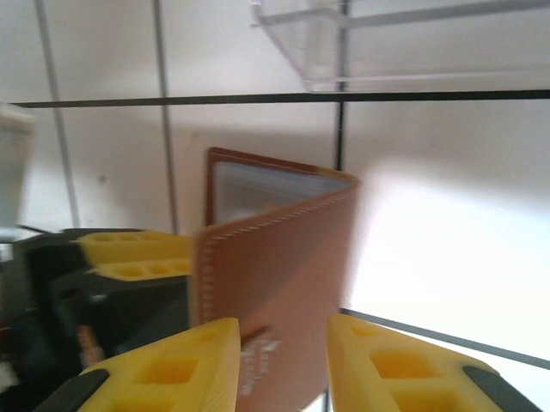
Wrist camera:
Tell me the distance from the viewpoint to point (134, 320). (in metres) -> About 0.123 metres
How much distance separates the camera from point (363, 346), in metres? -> About 0.071 metres
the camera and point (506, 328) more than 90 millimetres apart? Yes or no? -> Yes
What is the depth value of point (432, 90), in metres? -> About 0.125 metres
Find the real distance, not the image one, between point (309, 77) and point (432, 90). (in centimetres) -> About 4.9 centimetres
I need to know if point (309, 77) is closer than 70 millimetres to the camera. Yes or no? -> No
